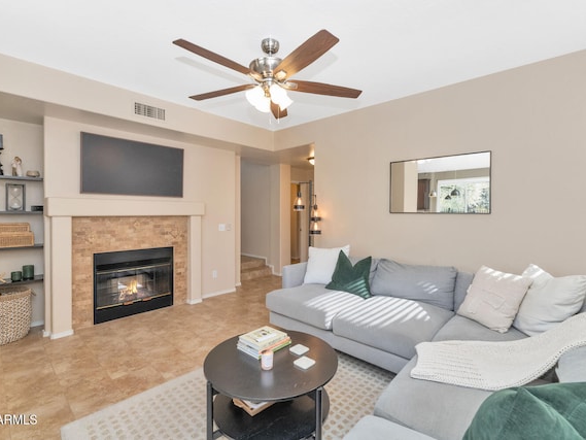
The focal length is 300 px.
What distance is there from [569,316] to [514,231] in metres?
1.06

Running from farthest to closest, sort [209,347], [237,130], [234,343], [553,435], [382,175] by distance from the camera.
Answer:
1. [237,130]
2. [382,175]
3. [209,347]
4. [234,343]
5. [553,435]

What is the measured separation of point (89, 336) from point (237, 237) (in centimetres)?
261

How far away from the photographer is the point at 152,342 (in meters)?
3.14

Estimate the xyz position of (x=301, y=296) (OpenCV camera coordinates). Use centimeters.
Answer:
(9, 80, 316)

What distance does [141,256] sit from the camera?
4.11 m

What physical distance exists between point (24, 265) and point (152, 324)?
1613 millimetres

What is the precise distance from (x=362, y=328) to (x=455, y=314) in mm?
886

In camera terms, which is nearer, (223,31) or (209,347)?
(223,31)

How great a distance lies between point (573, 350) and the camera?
4.53ft

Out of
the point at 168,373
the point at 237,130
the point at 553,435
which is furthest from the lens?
the point at 237,130

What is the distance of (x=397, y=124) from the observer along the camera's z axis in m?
3.54

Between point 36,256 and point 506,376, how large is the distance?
4.63m

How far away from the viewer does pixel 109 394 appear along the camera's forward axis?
88.9 inches

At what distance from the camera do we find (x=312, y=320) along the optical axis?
2848mm

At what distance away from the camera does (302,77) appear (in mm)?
2944

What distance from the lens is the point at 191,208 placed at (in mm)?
4399

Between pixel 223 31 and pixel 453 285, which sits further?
pixel 453 285

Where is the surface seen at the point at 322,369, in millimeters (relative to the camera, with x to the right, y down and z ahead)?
(177, 883, 1773)

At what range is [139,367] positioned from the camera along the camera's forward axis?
2648 mm

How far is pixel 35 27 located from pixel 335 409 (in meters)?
3.53

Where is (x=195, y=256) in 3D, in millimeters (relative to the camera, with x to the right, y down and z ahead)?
(-1476, 545, 4520)

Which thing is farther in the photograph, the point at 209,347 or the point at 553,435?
the point at 209,347
